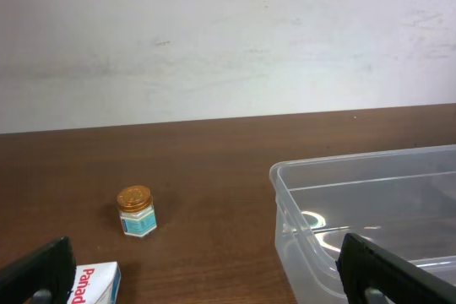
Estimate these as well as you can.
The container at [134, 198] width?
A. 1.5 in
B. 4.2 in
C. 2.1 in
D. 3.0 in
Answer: A.
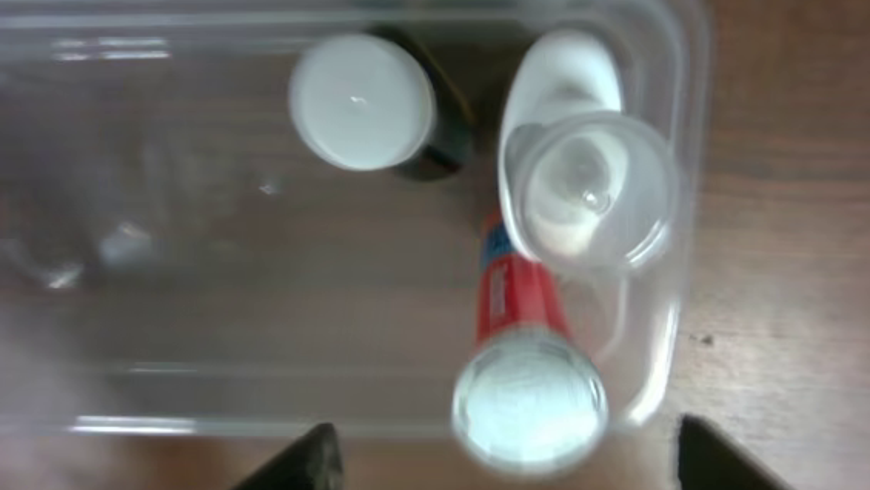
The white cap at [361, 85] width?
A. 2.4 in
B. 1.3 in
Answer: B.
